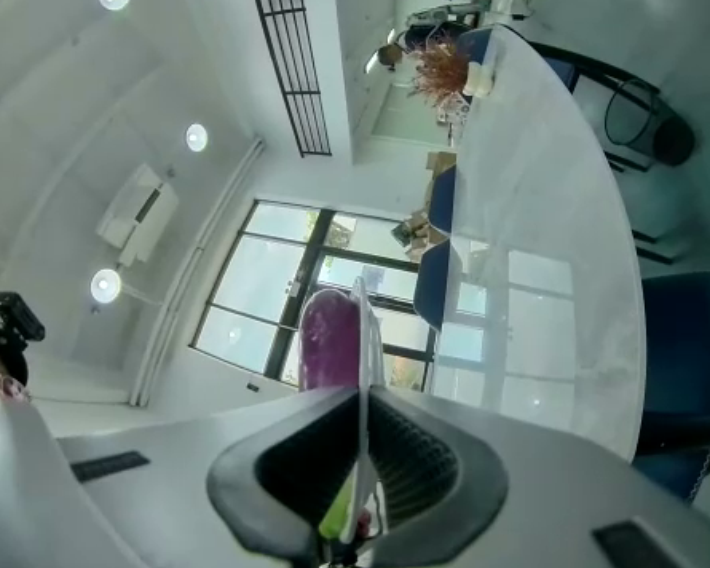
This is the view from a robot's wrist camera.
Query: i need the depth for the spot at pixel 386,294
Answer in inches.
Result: 174.8 in
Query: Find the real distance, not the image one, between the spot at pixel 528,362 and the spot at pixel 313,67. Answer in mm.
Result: 5048 mm
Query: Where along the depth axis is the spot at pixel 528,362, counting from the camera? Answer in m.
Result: 0.262 m
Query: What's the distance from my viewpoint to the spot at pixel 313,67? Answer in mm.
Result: 3322 mm
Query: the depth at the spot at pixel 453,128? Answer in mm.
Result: 5307 mm
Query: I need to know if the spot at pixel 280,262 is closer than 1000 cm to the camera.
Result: yes
